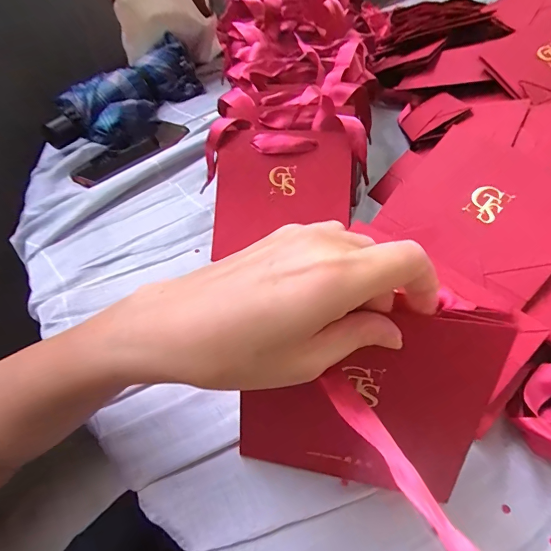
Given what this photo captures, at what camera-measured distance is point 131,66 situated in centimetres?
58.2

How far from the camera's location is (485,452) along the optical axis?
0.859 feet

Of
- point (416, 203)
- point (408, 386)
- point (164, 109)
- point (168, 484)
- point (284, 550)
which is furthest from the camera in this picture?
point (164, 109)

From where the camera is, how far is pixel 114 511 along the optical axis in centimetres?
42.2

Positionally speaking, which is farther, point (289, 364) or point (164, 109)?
point (164, 109)

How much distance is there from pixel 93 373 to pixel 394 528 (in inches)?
8.13

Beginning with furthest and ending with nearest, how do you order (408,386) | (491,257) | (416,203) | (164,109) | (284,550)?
1. (164,109)
2. (416,203)
3. (491,257)
4. (284,550)
5. (408,386)

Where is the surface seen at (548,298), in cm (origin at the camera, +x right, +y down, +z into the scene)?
(19.9, 1.7, 27.7)

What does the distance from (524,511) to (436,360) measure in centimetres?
13.6

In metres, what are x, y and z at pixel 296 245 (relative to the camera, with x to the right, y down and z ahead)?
(0.008, -0.012, 0.152)

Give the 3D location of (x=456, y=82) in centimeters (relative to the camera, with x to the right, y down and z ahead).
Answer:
(24.5, -26.1, 51.4)

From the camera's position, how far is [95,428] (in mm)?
287

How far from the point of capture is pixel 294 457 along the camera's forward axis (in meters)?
0.256

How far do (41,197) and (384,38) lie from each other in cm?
61.5

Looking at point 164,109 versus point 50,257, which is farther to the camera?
point 164,109

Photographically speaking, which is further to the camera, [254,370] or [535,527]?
[535,527]

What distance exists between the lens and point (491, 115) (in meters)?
0.415

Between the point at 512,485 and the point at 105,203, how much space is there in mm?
468

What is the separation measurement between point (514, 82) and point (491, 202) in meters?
0.237

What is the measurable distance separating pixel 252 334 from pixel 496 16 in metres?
0.655

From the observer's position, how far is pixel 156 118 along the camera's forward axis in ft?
1.899

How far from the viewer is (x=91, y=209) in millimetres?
443

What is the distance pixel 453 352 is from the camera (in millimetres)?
196
